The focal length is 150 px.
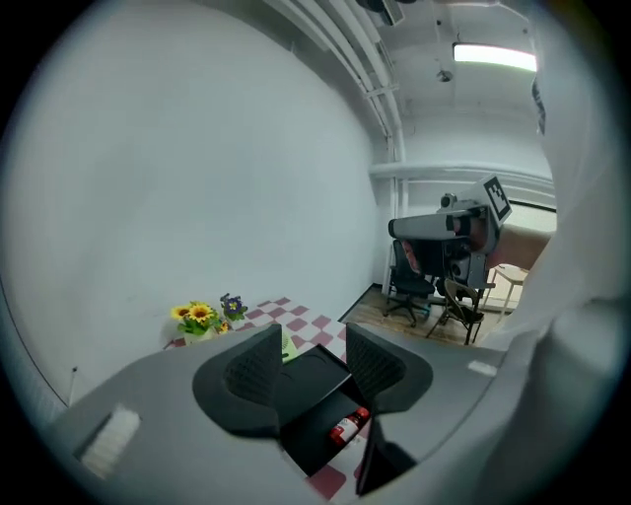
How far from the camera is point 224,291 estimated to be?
2.061 ft

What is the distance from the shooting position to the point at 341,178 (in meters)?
1.33

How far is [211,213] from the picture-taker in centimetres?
54.8

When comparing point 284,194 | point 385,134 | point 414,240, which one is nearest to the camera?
point 414,240

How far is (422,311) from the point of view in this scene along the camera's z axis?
5.866 feet

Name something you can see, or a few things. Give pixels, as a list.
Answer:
- bottle [347, 428]

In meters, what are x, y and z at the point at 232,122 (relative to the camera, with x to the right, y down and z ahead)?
(-0.398, -0.608, 0.517)

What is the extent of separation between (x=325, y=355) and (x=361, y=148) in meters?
2.11

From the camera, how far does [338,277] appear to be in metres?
1.51

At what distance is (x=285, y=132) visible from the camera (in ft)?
2.50

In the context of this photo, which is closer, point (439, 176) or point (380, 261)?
point (439, 176)

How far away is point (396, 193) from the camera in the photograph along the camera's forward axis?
2.08m

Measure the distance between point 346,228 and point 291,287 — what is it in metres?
0.87

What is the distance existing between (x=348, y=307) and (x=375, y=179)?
76.99 inches

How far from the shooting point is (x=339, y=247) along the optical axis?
4.765ft

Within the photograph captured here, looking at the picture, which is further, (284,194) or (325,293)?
(325,293)

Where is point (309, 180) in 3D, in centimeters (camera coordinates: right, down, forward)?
(-5.2, -49.7, 99.4)

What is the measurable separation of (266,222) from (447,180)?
249.6 centimetres
